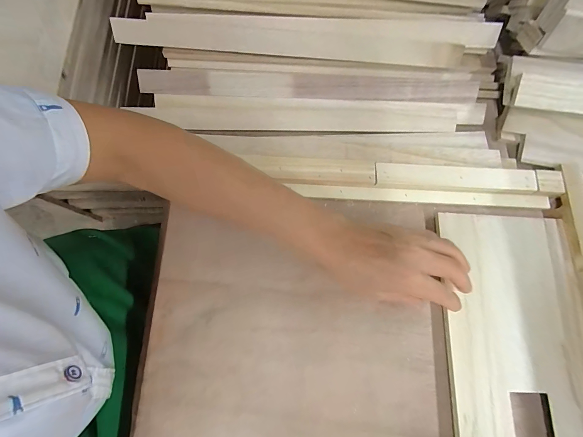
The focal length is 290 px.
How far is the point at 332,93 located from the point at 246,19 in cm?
13.3

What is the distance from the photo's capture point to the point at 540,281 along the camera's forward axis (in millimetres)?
322

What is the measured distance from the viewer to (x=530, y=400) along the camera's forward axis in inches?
11.68

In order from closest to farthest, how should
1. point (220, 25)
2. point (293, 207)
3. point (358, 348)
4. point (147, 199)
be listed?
point (293, 207)
point (358, 348)
point (220, 25)
point (147, 199)

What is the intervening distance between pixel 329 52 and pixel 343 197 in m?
0.181

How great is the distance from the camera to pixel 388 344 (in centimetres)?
31.0

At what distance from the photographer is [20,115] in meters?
0.187

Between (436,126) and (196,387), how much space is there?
0.410 metres

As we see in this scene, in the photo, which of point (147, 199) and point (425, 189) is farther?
point (147, 199)

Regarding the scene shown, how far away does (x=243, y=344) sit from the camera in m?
0.307

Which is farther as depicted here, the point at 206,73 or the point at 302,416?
the point at 206,73

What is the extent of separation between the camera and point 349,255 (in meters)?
0.264

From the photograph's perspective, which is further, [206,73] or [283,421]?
[206,73]

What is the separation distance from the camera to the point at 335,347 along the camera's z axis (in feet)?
1.013

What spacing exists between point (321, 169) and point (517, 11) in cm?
32.4

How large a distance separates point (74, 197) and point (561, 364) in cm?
106.1

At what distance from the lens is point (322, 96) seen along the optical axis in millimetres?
361

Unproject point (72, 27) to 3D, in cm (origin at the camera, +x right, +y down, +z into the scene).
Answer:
(-25.7, -22.5, 33.8)

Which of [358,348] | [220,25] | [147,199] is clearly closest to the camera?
[358,348]

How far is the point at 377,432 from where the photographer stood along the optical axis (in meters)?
0.290

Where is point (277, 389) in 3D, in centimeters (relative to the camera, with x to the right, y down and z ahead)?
(-1.4, 17.6, 29.7)

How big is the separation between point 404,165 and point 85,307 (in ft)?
1.220

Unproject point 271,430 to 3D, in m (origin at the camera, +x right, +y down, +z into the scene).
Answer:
(-0.020, 0.212, 0.287)
